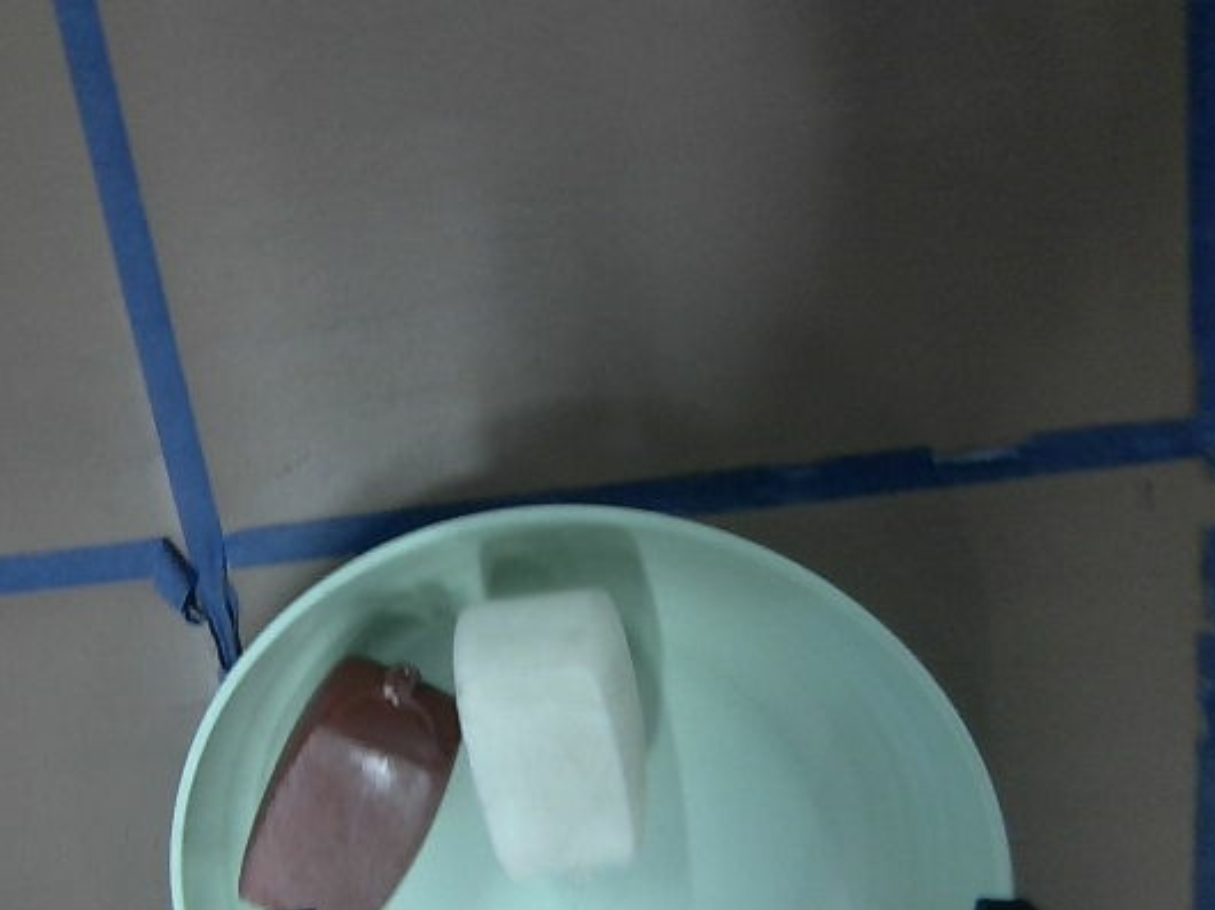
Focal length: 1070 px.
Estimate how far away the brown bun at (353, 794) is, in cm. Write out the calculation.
True span ≈ 3.8 cm
Edge pixels: (278, 762), (429, 828)
Apparent span = √((429 - 278)² + (828 - 762)²) = 165 px
Distance from the camera = focal length · true span / apparent span = 1070 · 3.8 / 165 = 24.6 cm
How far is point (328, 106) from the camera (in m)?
0.240
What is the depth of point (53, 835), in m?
0.307
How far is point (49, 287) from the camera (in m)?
0.258
